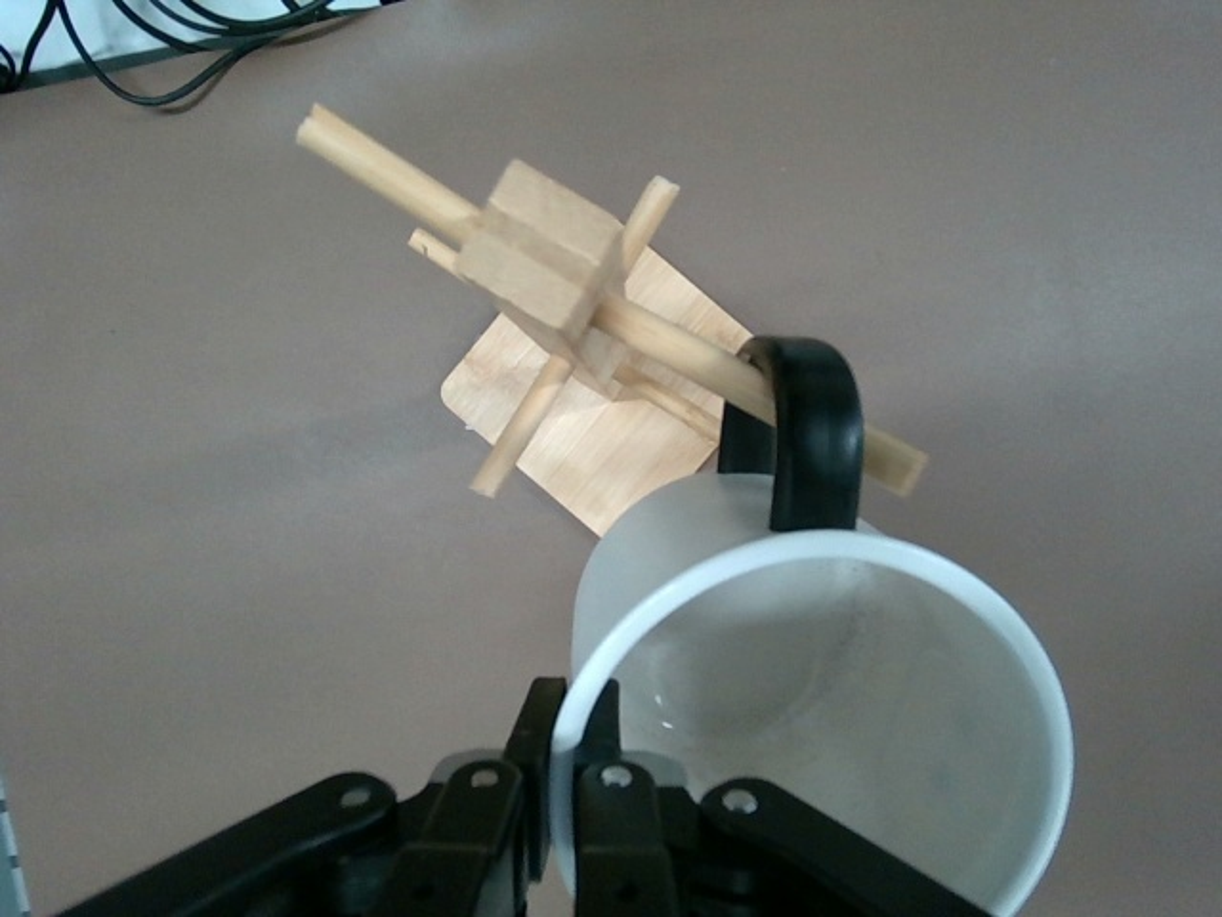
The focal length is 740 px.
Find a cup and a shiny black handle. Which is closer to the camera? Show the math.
Cup: pixel (795, 648), depth ≈ 20.8 cm
Shiny black handle: pixel (812, 449), depth ≈ 12.6 cm
Depths: 12.6 < 20.8
Closer: shiny black handle
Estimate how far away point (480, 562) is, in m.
0.484
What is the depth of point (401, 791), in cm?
48.9
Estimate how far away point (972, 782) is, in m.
0.155
